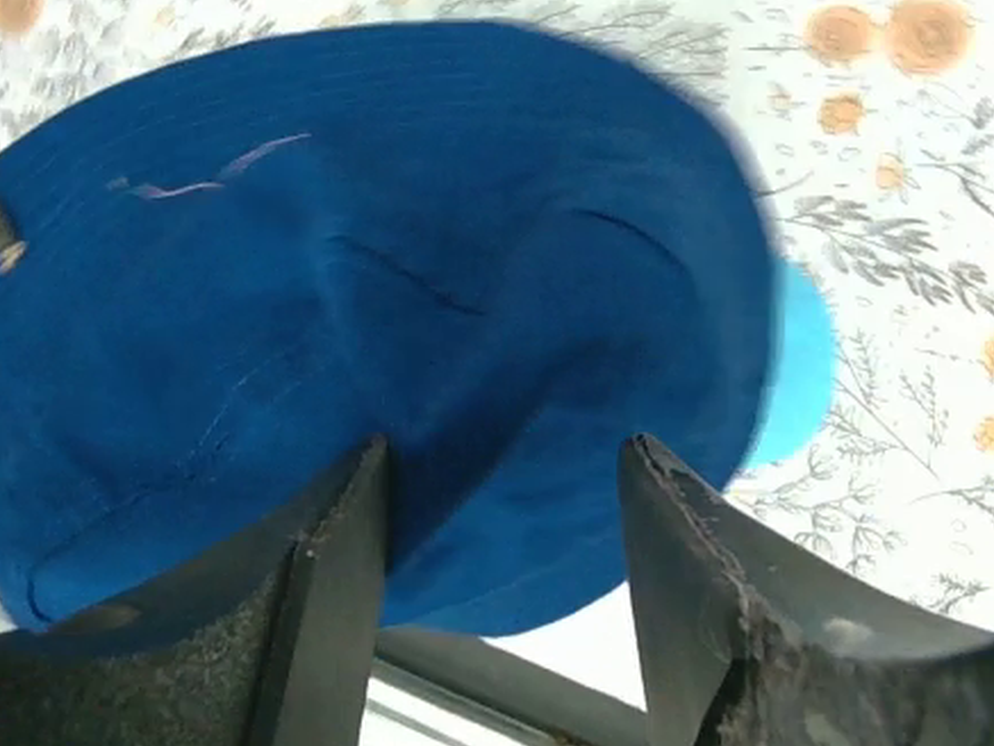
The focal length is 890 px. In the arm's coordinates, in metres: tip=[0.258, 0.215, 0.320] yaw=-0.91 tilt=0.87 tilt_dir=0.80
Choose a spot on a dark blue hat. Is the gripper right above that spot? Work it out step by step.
Dark blue hat: pixel (155, 385)
Where the gripper would land: (611, 359)
Offset right in the image ≈ -0.097 m
Offset up in the image ≈ 0.004 m
Image right, in the arm's axes = (cos(yaw), sin(yaw)) = (cos(-0.91), sin(-0.91)) = (0.614, -0.790)
Image up, in the arm's axes = (-sin(yaw), cos(yaw)) = (0.790, 0.614)
Move = offset right · image right + offset up · image up = -0.097 · (0.614, -0.790) + 0.004 · (0.790, 0.614) = (-0.056, 0.079) m
Target = tip + move = (0.258, 0.215) + (-0.056, 0.079) = (0.202, 0.294) m
Distance to move = √((-0.056)² + 0.079²) = 0.097 m
Lined up (within 0.02 m)? 0.097 ≥ 0.02, so no
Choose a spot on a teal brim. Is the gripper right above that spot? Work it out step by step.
Teal brim: pixel (804, 374)
Where the gripper would land: (611, 359)
Offset right in the image ≈ 0.075 m
Offset up in the image ≈ 0.002 m
Image right, in the arm's axes = (cos(yaw), sin(yaw)) = (cos(-0.91), sin(-0.91)) = (0.614, -0.790)
Image up, in the arm's axes = (-sin(yaw), cos(yaw)) = (0.790, 0.614)
Move = offset right · image right + offset up · image up = 0.075 · (0.614, -0.790) + 0.002 · (0.790, 0.614) = (0.048, -0.058) m
Target = tip + move = (0.258, 0.215) + (0.048, -0.058) = (0.306, 0.157) m
Distance to move = √(0.048² + (-0.058)²) = 0.075 m
Lined up (within 0.02 m)? 0.075 ≥ 0.02, so no
